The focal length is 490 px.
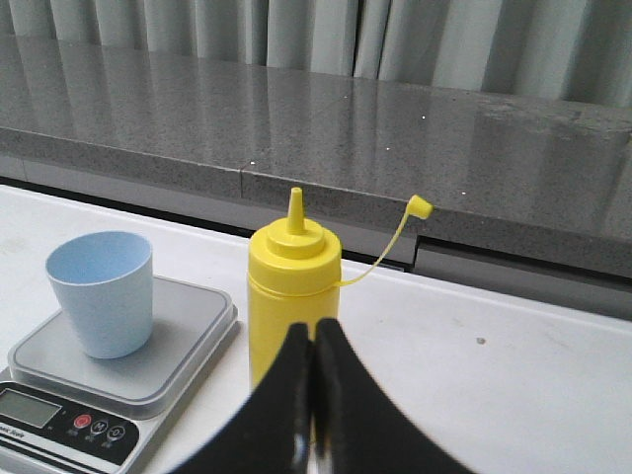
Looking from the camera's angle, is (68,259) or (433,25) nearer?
(68,259)

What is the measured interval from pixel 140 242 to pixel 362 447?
0.364 metres

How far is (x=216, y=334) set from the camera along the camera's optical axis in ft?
1.427

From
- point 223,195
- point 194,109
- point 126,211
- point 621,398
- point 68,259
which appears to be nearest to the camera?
point 68,259

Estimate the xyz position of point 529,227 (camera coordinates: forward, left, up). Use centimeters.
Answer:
(50.5, -22.4, -0.2)

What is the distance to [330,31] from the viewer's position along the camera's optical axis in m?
1.104

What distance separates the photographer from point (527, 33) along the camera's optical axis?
1.026 m

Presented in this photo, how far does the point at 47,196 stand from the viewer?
0.722 m

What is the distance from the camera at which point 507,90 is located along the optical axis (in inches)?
42.76

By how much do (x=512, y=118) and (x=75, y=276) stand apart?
74.7 centimetres

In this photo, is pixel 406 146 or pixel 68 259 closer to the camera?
pixel 68 259

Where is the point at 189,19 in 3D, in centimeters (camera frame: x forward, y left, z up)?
(123.4, 31.2, 52.0)

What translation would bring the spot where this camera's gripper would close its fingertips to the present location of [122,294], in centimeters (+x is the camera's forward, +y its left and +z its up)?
(24.2, 14.2, -1.9)

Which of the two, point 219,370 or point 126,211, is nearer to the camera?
point 219,370

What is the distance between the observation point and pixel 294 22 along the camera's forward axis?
1.145 m

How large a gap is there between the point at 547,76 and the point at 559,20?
0.356 feet

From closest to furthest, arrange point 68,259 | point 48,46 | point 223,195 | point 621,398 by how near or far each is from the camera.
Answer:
point 68,259 < point 621,398 < point 223,195 < point 48,46

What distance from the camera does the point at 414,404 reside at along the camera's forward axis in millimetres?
412

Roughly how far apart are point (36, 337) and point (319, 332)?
392mm

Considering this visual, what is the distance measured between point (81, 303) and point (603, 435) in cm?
41.6

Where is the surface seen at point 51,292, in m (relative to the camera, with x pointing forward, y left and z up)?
(0.526, 0.280, -0.072)

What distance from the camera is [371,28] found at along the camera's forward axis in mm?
1070

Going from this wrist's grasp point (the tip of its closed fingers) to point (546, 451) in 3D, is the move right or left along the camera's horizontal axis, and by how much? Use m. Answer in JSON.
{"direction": "right", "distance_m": 0.176}

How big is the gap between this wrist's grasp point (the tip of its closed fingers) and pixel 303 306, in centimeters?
19.2

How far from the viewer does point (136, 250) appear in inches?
15.80

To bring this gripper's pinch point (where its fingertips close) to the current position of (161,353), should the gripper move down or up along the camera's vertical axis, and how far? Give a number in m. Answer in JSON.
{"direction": "down", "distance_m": 0.072}

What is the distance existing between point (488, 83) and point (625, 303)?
2.196ft
